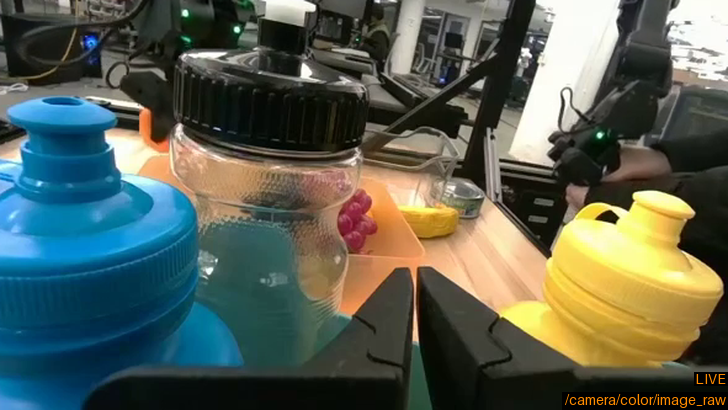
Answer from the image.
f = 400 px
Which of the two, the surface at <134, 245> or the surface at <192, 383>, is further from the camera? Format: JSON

{"result": "surface at <134, 245>"}

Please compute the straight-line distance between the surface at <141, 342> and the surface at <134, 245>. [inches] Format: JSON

{"result_in": 0.9}

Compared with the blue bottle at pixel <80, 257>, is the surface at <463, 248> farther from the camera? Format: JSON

{"result": true}

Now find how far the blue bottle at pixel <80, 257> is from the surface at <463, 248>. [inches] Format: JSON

{"result_in": 18.8}

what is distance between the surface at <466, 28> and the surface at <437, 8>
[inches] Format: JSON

{"result_in": 14.9}

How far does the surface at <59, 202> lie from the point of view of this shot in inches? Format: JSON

{"result_in": 3.1}

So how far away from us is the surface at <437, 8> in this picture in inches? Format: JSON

{"result_in": 164.3}

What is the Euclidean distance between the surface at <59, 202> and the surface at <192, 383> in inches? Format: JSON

{"result_in": 2.6}

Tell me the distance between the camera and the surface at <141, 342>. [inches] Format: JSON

{"result_in": 3.5}

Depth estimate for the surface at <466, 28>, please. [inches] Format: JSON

{"result_in": 167.9}

